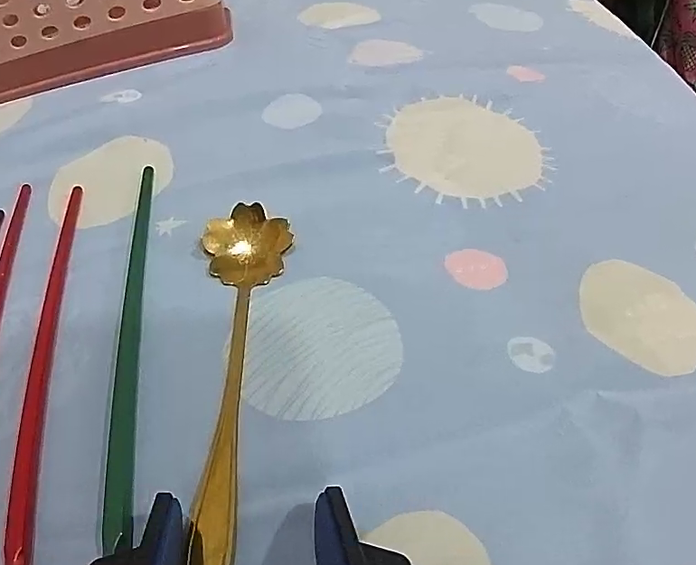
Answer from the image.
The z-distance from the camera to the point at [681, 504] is 12 cm.
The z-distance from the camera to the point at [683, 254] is 18 cm.
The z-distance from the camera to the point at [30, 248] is 18 cm.
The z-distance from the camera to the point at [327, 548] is 10 cm.
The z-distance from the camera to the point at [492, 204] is 19 cm.
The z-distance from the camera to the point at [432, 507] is 12 cm.
